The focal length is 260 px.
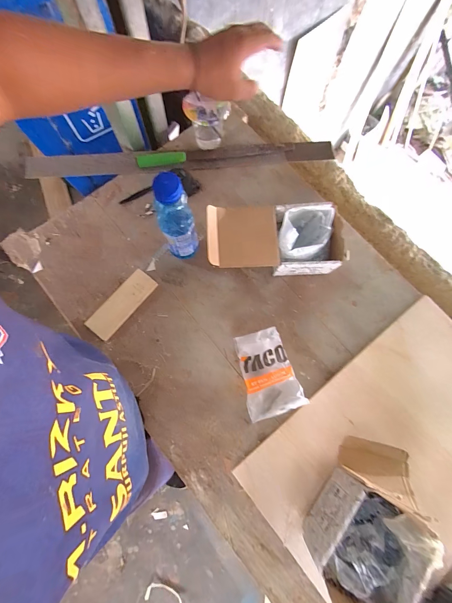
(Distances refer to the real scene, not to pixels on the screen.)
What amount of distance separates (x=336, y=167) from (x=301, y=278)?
53.7cm

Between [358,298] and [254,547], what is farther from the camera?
[358,298]

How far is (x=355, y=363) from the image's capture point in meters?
0.52

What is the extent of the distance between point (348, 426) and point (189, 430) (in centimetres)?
29.9

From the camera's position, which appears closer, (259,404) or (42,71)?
(42,71)

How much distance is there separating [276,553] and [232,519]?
9.0 centimetres

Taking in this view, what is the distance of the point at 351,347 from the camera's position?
1.751 feet

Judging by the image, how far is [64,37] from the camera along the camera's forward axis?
0.27 m

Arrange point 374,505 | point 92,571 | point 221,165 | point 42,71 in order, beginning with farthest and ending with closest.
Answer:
point 92,571
point 221,165
point 374,505
point 42,71

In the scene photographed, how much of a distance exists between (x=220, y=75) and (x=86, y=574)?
1687mm

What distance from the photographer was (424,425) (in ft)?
1.64

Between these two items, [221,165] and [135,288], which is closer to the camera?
[135,288]

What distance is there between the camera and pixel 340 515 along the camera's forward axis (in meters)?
0.39

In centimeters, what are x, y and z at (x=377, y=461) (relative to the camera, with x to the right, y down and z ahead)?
(26.9, 28.4, 46.7)

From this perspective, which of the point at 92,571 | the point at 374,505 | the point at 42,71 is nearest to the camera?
the point at 42,71

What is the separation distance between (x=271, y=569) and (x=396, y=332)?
476 millimetres

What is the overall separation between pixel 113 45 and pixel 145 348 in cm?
44.2

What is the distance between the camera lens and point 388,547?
41.2 cm

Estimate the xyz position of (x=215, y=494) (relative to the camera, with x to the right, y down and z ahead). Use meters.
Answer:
(-0.018, 0.341, 0.465)

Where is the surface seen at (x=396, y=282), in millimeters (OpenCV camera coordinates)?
(362, -40, 557)

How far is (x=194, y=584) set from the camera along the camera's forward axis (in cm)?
110.7

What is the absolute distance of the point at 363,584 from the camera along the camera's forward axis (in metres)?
0.37

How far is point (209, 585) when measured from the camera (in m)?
1.10
